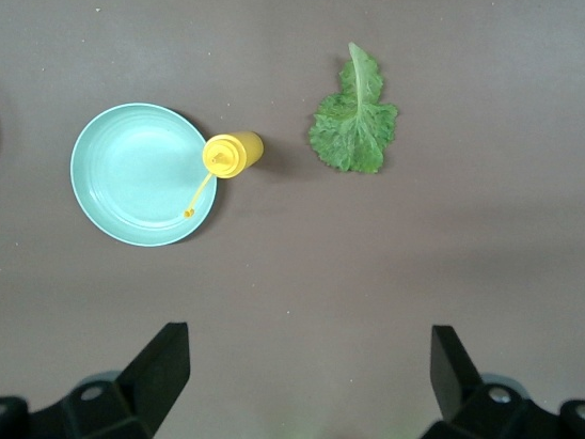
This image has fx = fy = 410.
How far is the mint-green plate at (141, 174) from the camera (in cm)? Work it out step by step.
Actual span: about 20.0 cm
Edges: (121, 104), (162, 245)
Apparent span = sqrt((162 - 121)^2 + (245 - 104)^2) = 147 px
Distance = focal length * actual span / apparent span = 410 * 20.0 / 147 = 55.8 cm
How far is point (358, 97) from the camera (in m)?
0.554
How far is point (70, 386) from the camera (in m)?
0.641
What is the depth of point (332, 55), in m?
0.567
